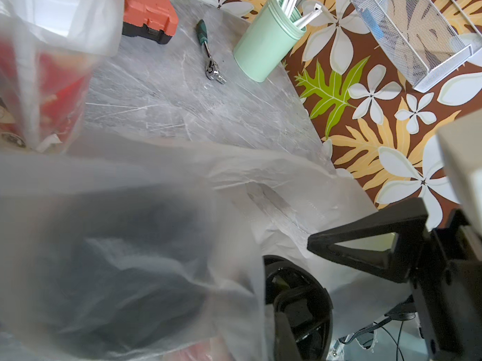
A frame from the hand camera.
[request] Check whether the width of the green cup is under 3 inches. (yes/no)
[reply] No.
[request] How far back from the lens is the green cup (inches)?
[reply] About 21 inches.
